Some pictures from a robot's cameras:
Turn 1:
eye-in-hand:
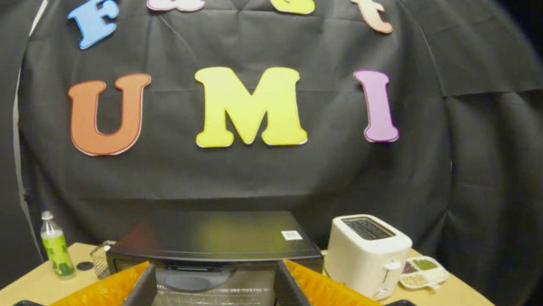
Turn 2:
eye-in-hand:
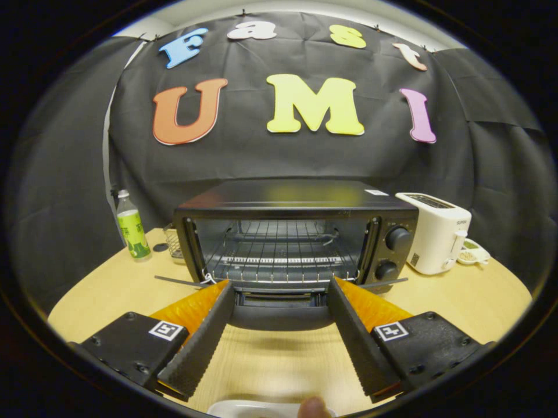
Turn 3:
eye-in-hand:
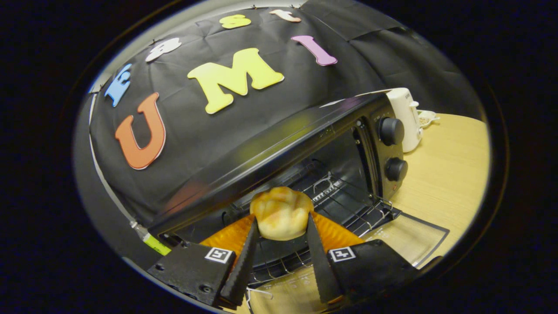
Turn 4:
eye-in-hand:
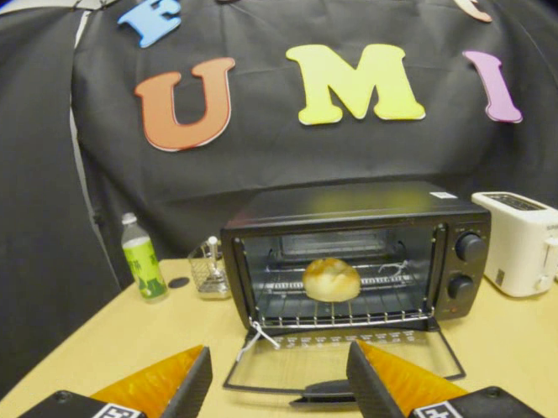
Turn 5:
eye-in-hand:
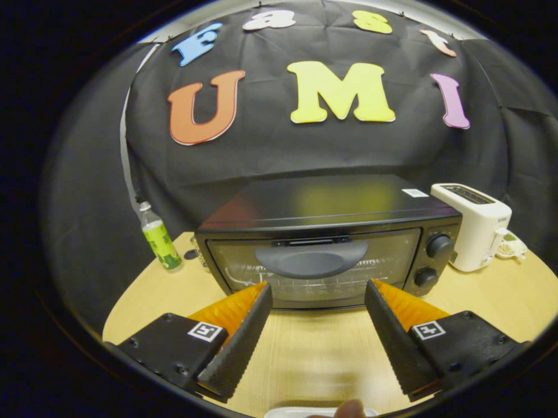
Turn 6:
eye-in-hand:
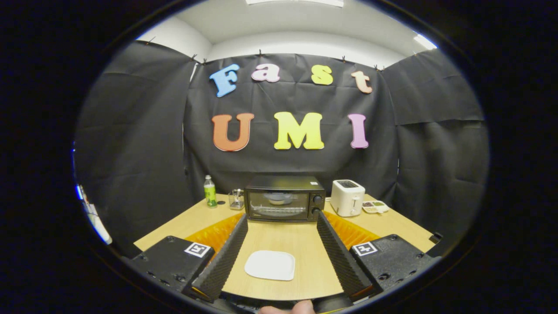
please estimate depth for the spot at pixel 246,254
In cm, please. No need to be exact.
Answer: Estimated at 36 cm.
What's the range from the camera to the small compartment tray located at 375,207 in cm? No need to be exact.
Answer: 62 cm, roughly.
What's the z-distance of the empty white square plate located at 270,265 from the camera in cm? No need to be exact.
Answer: 32 cm.
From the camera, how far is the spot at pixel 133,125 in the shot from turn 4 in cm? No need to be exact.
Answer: 71 cm from the camera.
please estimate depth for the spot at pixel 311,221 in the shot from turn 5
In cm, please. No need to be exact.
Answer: About 19 cm.
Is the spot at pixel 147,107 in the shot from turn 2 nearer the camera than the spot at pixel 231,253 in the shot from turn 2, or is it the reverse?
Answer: The spot at pixel 231,253 in the shot from turn 2, by the look of it.
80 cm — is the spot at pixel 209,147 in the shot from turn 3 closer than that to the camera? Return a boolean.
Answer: true
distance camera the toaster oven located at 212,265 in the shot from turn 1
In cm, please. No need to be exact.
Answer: About 28 cm from the camera.
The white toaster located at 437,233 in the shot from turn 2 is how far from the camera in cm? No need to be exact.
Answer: Roughly 26 cm from the viewpoint.
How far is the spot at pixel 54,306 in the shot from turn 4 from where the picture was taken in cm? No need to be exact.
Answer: Roughly 55 cm from the viewpoint.
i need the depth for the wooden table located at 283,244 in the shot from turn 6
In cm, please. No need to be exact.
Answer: The camera is 43 cm from the wooden table located at 283,244 in the shot from turn 6.
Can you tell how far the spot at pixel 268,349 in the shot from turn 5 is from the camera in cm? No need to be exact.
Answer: Close to 21 cm.
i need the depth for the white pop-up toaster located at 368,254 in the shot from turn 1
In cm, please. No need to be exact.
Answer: It's roughly 37 cm from the lens.
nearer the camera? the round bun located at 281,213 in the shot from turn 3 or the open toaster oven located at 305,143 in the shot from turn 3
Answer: The nearer one is the open toaster oven.
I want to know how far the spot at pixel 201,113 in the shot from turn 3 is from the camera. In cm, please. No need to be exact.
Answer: The spot at pixel 201,113 in the shot from turn 3 sits about 42 cm away.
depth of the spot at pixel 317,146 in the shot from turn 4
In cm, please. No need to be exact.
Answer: 68 cm or so.
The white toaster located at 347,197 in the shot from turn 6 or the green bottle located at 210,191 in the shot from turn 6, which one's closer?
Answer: It looks like the white toaster is nearer.
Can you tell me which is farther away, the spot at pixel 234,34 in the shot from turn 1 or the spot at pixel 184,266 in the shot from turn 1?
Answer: It would be the spot at pixel 234,34 in the shot from turn 1.
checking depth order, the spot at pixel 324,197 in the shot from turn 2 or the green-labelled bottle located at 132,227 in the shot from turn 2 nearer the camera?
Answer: The spot at pixel 324,197 in the shot from turn 2 is in front.
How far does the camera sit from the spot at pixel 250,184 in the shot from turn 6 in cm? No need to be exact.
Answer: Roughly 60 cm.
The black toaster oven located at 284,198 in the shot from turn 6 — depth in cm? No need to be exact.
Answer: 51 cm from the camera.
